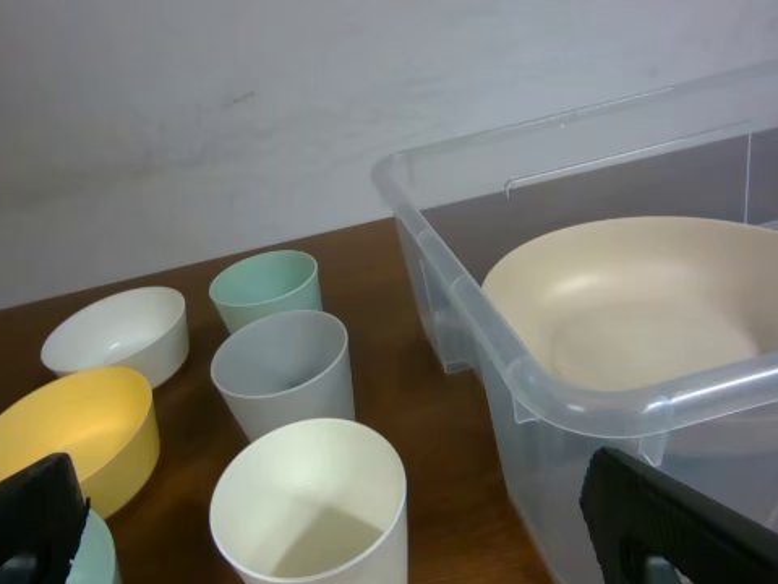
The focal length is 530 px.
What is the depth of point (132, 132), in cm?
55.7
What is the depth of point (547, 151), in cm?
37.7
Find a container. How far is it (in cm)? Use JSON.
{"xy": [728, 146], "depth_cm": 39.3}
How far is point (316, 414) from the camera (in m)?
0.271
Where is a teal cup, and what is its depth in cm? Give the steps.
Pixel: (266, 284)
Edges: (214, 302), (316, 274)
Size in the image = √((316 - 214)² + (302 - 274)²) = 106 px
Physical size ≈ 7.5 cm
Distance = focal length × physical size / size in the image = 530 × 7.5 / 106 = 37.5 cm
